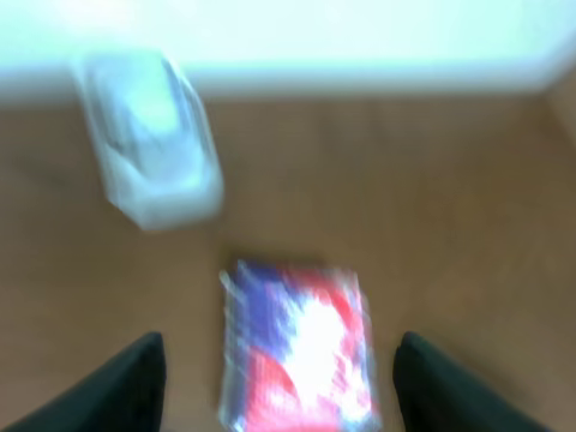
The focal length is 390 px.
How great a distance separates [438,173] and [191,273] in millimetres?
387

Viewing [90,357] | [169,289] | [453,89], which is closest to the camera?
[90,357]

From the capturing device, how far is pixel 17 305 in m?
0.32

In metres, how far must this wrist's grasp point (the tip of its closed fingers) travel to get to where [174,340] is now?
0.29

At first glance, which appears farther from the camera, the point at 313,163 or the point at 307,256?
the point at 313,163

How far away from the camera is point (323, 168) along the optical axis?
1.626 feet

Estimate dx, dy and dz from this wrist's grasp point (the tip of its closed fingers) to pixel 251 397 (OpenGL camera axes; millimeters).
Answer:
(-25, -107, -206)

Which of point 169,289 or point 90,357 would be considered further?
point 169,289

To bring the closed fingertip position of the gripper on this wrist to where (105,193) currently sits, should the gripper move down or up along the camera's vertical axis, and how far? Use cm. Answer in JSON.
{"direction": "up", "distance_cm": 5.6}

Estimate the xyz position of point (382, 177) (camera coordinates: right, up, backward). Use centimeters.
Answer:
(12.6, 5.2, -52.7)

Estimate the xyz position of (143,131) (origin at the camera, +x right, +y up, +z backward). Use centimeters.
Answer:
(-12.8, 7.5, -34.2)

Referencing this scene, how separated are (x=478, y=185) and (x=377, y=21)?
0.28 m

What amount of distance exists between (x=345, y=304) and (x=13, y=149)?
34.7cm

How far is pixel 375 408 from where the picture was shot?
0.39 metres

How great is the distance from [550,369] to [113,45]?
0.64 meters

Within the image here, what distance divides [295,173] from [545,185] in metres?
0.46

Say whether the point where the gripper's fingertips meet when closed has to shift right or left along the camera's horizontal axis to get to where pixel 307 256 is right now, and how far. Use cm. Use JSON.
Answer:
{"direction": "right", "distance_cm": 2.5}

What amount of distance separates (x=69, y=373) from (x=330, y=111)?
0.43 meters

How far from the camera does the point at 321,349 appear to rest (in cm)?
33.3

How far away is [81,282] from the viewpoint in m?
0.34

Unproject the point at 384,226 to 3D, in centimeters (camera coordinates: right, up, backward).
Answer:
(12.2, -1.3, -49.5)

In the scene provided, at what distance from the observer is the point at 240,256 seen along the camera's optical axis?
1.334 feet

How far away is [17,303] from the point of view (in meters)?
0.32

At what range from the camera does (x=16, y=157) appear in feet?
1.19

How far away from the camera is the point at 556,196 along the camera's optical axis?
656mm

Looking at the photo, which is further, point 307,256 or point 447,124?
point 447,124

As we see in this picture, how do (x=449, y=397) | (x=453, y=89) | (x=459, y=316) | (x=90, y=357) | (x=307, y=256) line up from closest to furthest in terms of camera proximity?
(x=449, y=397) < (x=90, y=357) < (x=307, y=256) < (x=459, y=316) < (x=453, y=89)
